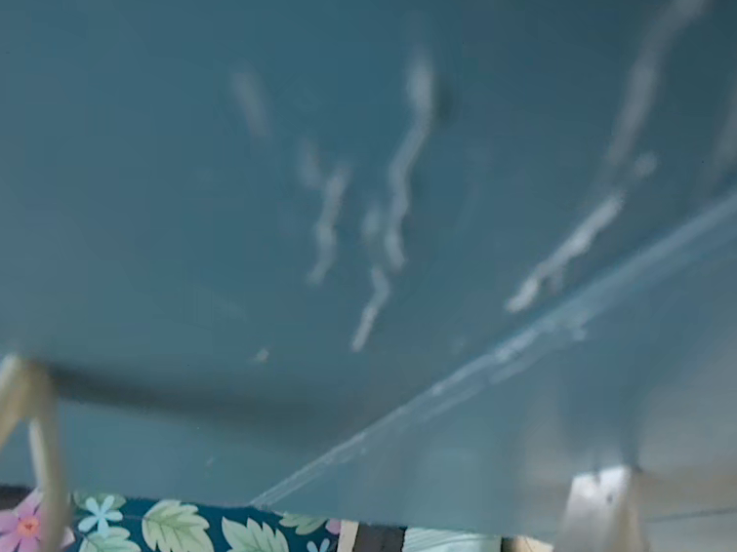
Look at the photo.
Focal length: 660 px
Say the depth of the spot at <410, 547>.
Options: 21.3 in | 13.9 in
13.9 in
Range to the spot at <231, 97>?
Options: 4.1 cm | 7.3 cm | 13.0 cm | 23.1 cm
4.1 cm
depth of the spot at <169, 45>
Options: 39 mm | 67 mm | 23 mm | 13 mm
39 mm
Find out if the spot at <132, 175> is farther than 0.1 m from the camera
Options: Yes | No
No
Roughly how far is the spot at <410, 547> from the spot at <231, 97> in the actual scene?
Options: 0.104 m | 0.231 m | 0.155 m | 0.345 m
0.345 m
